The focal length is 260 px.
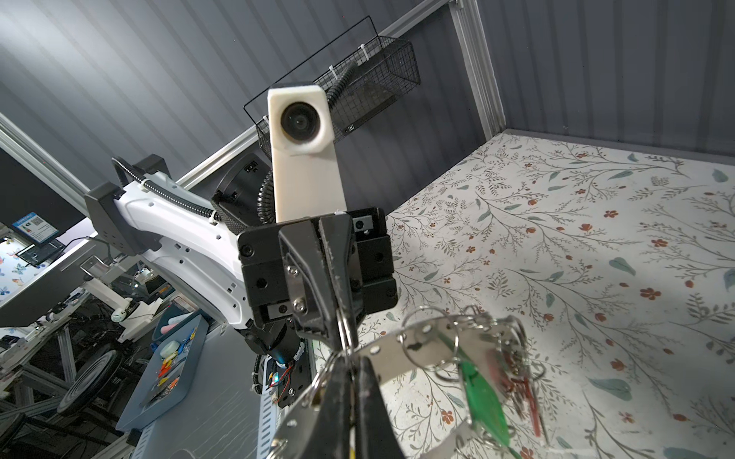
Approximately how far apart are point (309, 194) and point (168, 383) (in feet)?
2.78

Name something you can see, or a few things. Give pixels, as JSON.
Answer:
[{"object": "keyring", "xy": [397, 354]}]

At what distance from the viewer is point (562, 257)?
15.82 inches

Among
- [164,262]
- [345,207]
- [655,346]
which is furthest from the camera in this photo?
[164,262]

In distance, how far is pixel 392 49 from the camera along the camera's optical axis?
0.64 metres

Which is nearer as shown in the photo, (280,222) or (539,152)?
(280,222)

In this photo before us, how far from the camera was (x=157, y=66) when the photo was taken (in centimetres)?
56.6

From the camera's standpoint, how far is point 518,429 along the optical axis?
29.0 centimetres

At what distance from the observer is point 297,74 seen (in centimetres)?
63.2

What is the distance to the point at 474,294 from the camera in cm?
43.6

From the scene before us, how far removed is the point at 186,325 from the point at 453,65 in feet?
3.67

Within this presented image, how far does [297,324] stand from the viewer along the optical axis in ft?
0.51

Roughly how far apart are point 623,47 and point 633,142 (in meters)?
0.17

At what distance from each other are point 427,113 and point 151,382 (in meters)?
1.09

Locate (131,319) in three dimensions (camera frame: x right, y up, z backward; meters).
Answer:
(-0.960, -0.389, -1.112)

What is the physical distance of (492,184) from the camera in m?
0.61

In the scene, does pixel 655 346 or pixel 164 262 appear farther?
pixel 164 262

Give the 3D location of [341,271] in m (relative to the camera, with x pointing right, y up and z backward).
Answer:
(-0.006, -0.021, -0.119)
